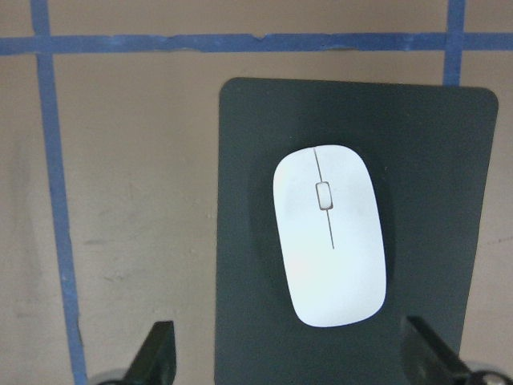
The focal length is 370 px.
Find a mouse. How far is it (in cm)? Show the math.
Pixel: (329, 222)
Opposite edges: (315, 147), (345, 324)
Span in pixels = √((345 − 315)² + (324 − 147)²) = 180 px
Actual span ≈ 11.1 cm
Distance from the camera = focal length × actual span ÷ span in pixels = 370 × 11.1 ÷ 180 = 22.8 cm
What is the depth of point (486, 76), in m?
0.216
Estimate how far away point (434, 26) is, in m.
0.211
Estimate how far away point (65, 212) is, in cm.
23.4
